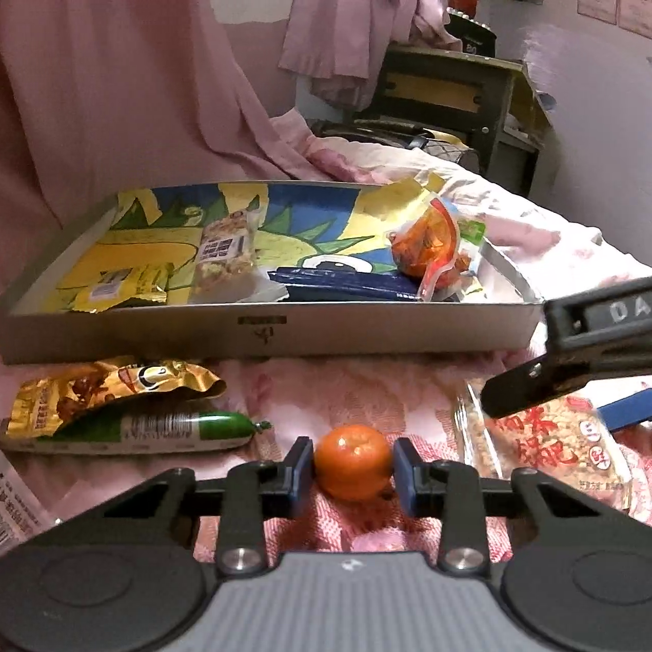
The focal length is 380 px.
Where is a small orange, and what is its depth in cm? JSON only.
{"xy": [354, 457], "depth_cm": 13.6}
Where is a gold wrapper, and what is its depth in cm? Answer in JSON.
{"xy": [135, 285], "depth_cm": 17.8}
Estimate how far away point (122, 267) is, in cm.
27.0
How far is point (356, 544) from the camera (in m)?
0.14
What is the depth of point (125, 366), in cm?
16.3
